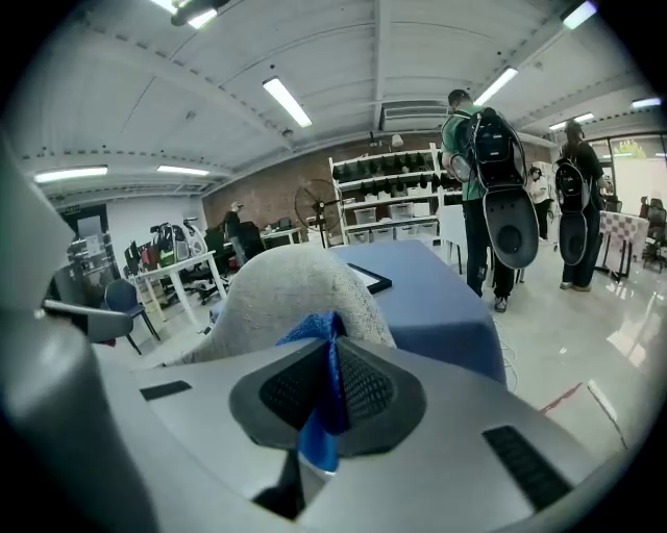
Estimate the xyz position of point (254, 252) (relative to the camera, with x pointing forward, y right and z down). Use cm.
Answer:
(320.4, -170.7, -20.6)

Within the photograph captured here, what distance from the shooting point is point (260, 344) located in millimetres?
218

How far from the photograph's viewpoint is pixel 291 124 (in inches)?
100.82

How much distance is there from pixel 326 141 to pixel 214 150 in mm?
2602

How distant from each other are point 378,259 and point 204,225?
5.985 metres

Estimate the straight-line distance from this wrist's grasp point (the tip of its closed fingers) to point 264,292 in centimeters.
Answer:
13.6

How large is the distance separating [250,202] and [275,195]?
2.811 feet

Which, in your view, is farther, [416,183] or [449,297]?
[416,183]

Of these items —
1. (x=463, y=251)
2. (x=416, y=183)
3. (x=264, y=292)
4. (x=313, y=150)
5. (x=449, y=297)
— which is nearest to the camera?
(x=264, y=292)

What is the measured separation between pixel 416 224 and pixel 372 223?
900 mm

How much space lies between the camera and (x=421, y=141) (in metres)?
2.785

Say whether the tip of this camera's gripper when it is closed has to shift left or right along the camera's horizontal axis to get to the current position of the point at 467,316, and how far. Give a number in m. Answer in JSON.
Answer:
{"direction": "right", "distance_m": 0.210}

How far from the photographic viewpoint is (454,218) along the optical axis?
4.510 ft

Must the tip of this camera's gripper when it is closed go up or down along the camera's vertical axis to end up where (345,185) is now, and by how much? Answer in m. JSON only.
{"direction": "up", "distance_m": 1.574}

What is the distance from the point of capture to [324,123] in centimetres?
273.6

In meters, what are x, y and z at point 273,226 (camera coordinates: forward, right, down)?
(3.984, -1.595, -0.944)

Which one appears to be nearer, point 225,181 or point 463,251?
point 463,251

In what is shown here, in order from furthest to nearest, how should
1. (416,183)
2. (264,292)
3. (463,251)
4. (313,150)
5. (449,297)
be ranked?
1. (313,150)
2. (416,183)
3. (463,251)
4. (449,297)
5. (264,292)

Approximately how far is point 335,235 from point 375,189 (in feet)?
4.500

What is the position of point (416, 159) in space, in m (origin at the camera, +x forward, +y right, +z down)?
(2.541, 1.600, -1.983)

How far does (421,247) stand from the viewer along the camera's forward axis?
59.3cm

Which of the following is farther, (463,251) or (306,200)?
(306,200)

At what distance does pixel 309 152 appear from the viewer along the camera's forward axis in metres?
3.385

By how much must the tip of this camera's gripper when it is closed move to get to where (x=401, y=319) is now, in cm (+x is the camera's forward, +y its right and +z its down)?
(12.8, 11.7, 3.9)

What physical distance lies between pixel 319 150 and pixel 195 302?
4.181 m

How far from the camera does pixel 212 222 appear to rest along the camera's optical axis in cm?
449.6

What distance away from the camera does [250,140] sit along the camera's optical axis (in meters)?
2.710
